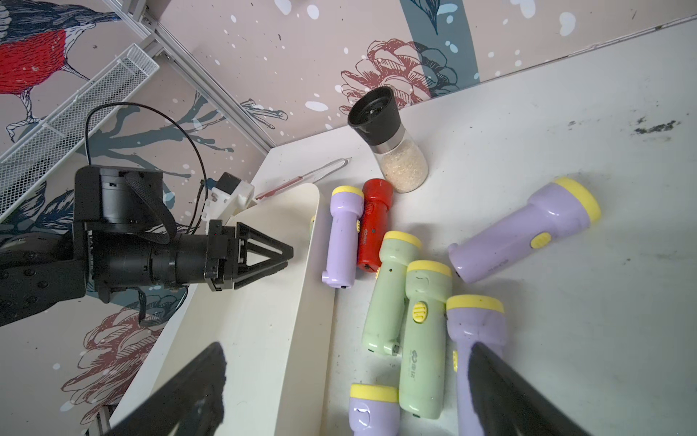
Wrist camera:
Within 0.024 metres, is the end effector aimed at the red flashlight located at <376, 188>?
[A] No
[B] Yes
A
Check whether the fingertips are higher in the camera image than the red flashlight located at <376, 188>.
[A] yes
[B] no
B
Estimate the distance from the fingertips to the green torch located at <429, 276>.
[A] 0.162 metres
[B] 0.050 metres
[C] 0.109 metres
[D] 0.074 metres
A
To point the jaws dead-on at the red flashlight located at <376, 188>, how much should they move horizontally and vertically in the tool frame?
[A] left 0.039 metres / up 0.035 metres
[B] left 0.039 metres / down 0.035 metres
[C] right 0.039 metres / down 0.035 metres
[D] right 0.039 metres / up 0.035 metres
C
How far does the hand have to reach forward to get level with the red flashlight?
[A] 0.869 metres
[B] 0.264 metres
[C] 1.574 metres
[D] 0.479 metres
B
